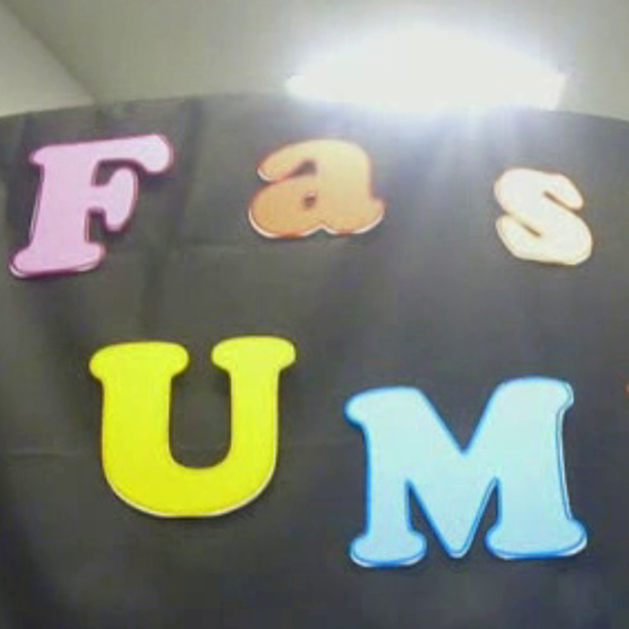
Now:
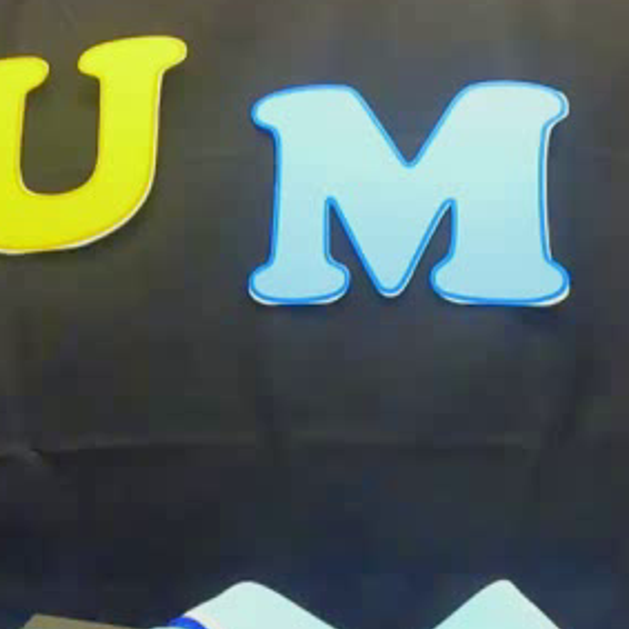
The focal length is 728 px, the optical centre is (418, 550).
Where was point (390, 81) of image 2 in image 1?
[444, 382]
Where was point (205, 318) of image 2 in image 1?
[317, 576]
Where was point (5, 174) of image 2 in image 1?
[156, 447]
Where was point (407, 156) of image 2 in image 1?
[462, 446]
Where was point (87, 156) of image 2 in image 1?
[222, 439]
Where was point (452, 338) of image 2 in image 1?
[505, 585]
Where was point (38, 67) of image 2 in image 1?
[179, 354]
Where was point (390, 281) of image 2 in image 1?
[456, 545]
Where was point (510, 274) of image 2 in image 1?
[543, 533]
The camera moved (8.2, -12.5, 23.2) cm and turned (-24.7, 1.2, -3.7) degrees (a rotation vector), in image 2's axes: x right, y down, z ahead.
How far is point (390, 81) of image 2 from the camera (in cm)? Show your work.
In image 1: (444, 382)
Lens distortion: too large to triangulate
Depth: about 64.0 cm
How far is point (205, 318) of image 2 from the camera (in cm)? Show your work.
In image 1: (317, 576)
Lens distortion: too large to triangulate
Depth: about 75.6 cm
